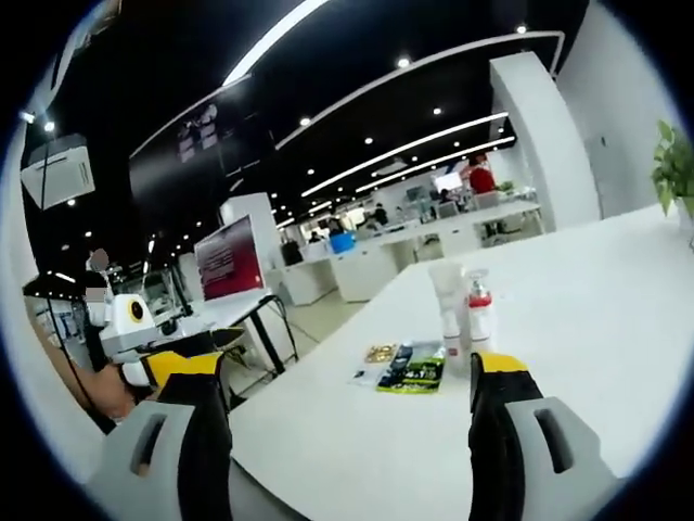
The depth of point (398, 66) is 1.99 metres.
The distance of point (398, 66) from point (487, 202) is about 2.41 metres.
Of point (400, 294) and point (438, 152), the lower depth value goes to point (400, 294).
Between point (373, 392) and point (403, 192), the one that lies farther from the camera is point (403, 192).
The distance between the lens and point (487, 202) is 3.11 metres.
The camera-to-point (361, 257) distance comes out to 2.99 metres.
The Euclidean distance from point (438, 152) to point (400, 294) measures 5.00 metres.
